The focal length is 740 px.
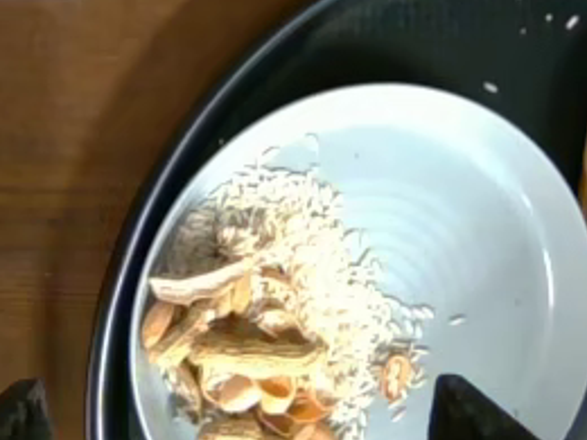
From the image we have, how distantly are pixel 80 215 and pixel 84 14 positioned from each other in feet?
0.239

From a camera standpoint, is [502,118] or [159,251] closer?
[159,251]

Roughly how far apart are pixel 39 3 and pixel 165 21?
1.79 inches

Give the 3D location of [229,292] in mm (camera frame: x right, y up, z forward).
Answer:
(-23, -25, 260)

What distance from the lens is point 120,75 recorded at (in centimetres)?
26.2

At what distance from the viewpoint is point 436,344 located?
0.309 metres

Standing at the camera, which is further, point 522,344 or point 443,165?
point 522,344

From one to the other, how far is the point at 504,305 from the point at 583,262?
36 millimetres

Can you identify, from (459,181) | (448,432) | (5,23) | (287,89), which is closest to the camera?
(448,432)

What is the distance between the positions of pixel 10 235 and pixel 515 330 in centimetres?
20.8

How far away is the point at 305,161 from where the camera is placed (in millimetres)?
278

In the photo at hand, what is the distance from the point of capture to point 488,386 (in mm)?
321

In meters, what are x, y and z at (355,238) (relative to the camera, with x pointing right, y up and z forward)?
(0.024, -0.007, 0.290)

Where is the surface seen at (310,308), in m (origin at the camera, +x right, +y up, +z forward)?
(0.006, -0.032, 0.278)

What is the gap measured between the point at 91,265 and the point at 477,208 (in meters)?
0.154

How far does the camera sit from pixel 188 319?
25.7 cm

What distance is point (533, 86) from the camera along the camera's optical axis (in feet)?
1.004

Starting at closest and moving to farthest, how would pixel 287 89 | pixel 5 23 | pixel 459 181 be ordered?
1. pixel 5 23
2. pixel 287 89
3. pixel 459 181

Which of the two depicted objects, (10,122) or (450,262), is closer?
(10,122)

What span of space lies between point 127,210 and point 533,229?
166 millimetres

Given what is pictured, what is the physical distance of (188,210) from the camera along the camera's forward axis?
0.260 metres

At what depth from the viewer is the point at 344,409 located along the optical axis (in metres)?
0.297

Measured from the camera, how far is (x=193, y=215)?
26.2 cm
